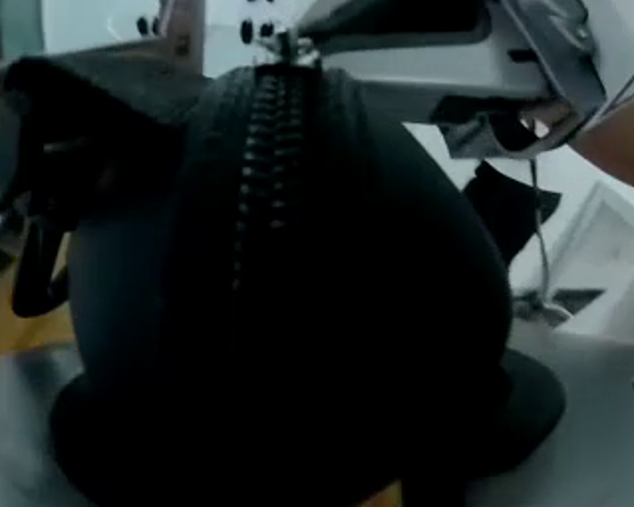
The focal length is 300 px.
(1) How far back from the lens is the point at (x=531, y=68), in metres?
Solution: 0.091 metres
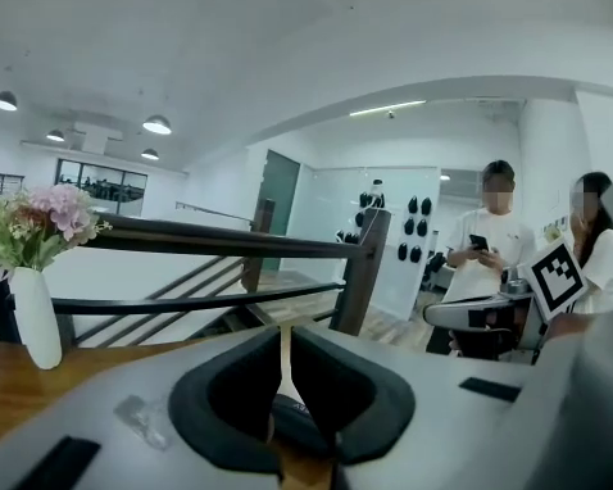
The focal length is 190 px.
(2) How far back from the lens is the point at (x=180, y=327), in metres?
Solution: 1.682 metres
